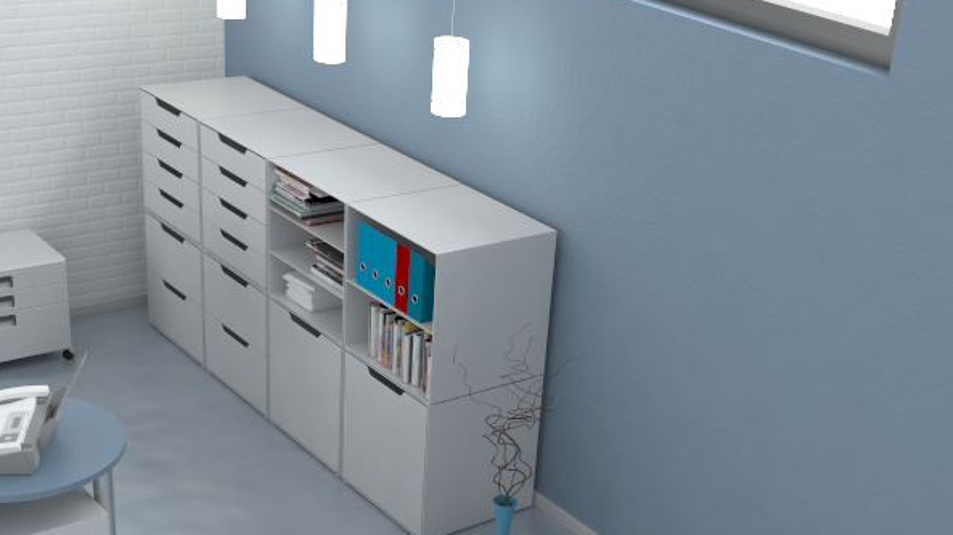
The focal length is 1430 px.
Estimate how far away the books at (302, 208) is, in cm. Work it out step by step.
Edge pixels: (271, 203), (344, 211)
Real span ≈ 28.9 cm
Apparent span = √((344 − 271)² + (211 − 203)²) = 73 px
Distance from the camera = focal length × real span ÷ apparent span = 1430 × 28.9 ÷ 73 = 566.1 cm
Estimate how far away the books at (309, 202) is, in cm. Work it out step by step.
Edge pixels: (270, 198), (343, 205)
Real span ≈ 28.8 cm
Apparent span = √((343 − 270)² + (205 − 198)²) = 73 px
Distance from the camera = focal length × real span ÷ apparent span = 1430 × 28.8 ÷ 73 = 564.2 cm
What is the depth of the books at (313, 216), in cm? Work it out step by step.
Edge pixels: (272, 209), (345, 209)
Real span ≈ 28.4 cm
Apparent span = 345 − 272 = 73 px
Distance from the camera = focal length × real span ÷ apparent span = 1430 × 28.4 ÷ 73 = 556.3 cm
